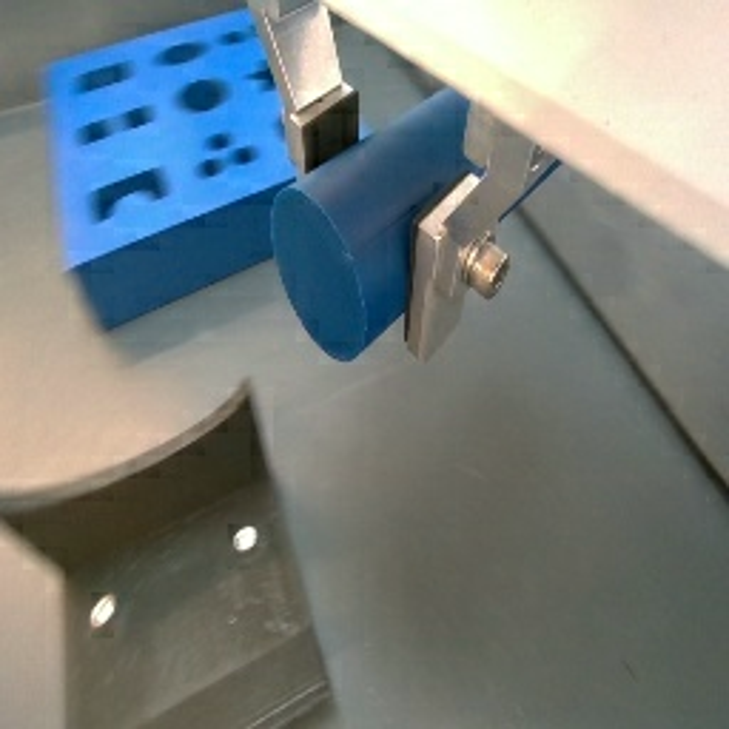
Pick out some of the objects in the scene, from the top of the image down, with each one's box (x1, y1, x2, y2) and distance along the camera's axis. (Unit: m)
- gray metal bracket: [251, 0, 359, 174]; 0.128 m
- blue block with holes: [46, 11, 296, 327]; 0.343 m
- gray metal bracket: [404, 105, 555, 362]; 0.107 m
- gray metal bracket: [3, 387, 327, 729]; 0.234 m

